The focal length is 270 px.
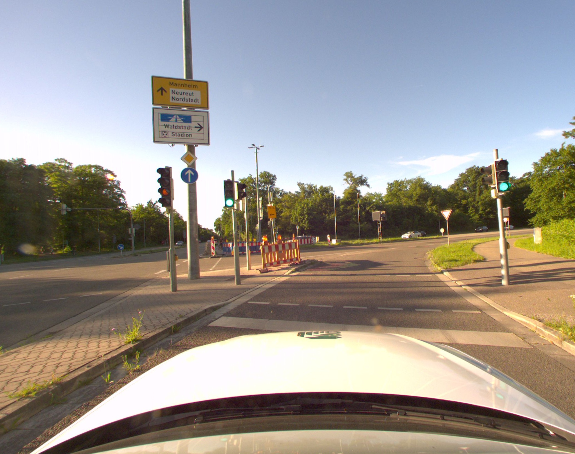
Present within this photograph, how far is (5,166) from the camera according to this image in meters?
47.6

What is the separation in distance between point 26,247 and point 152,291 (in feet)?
193

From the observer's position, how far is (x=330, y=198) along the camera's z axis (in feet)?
220

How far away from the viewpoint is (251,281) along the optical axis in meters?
8.60

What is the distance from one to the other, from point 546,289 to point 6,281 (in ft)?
63.1

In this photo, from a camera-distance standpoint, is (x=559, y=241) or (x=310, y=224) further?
(x=310, y=224)

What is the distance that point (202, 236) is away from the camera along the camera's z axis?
21266 mm

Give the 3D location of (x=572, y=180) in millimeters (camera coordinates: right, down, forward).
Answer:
(21703, -3508, 18090)

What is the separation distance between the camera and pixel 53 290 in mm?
9391

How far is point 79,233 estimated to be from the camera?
61571mm

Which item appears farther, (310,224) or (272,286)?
(310,224)

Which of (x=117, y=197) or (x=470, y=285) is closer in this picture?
(x=470, y=285)

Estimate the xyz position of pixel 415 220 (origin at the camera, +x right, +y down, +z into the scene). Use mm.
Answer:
(33985, -1602, 66776)

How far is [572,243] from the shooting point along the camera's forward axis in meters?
10.7

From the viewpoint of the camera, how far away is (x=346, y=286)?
732cm

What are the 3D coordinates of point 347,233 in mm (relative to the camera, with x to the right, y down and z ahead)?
(13692, 1552, 58700)

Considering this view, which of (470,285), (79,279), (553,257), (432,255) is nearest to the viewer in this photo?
(470,285)

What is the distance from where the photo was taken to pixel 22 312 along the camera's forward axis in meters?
6.50

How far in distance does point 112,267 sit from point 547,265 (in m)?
21.3

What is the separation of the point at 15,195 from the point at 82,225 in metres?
18.5

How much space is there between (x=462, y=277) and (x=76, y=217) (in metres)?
70.6

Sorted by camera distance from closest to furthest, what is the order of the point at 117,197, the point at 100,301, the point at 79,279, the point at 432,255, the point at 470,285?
the point at 470,285
the point at 100,301
the point at 79,279
the point at 432,255
the point at 117,197

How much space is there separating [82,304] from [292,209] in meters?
56.4
